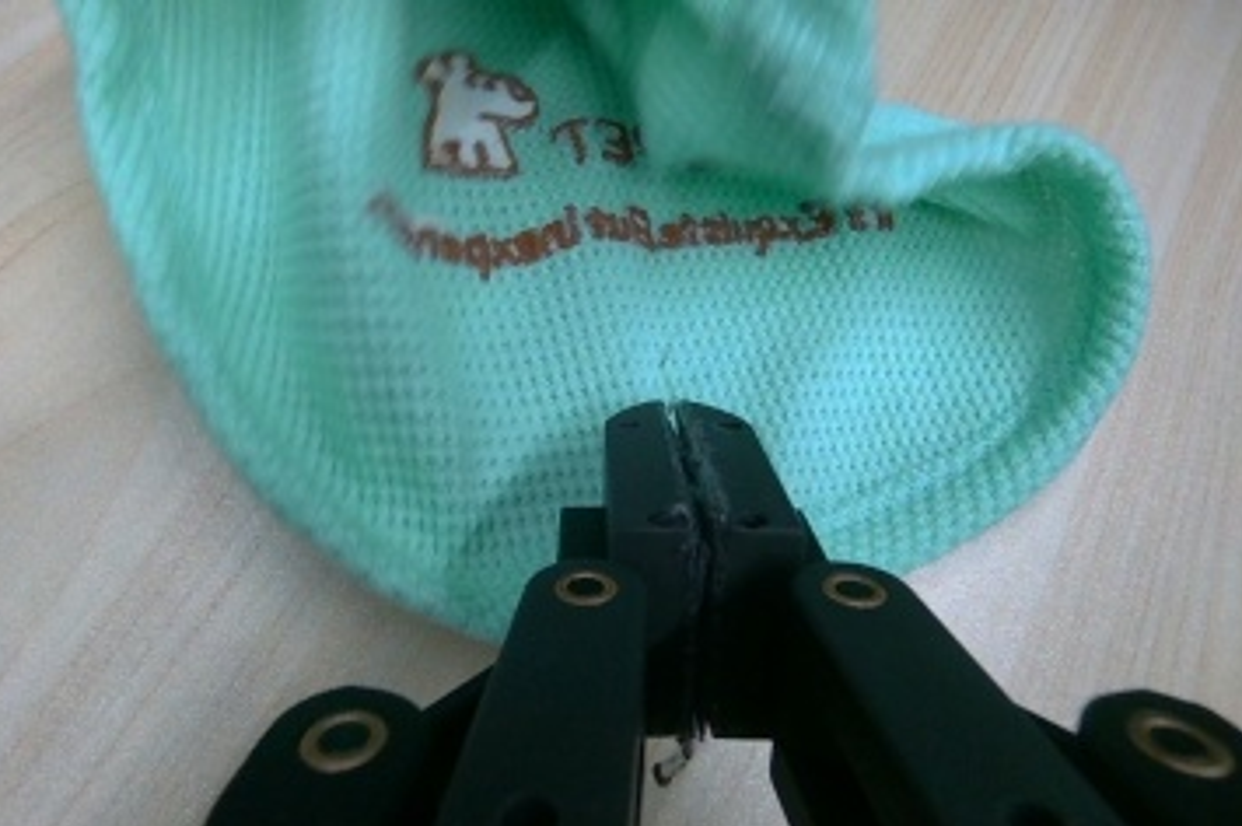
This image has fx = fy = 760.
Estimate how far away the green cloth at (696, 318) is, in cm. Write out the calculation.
Real size: about 14.1 cm
Opposite edges: (148, 318), (1142, 318)
Size in the image = 1142 - 148 = 994 px
Distance = focal length * real size / size in the image = 760 * 14.1 / 994 = 10.8 cm
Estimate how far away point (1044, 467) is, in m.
0.11
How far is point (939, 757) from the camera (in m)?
0.05
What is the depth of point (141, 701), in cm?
9.8
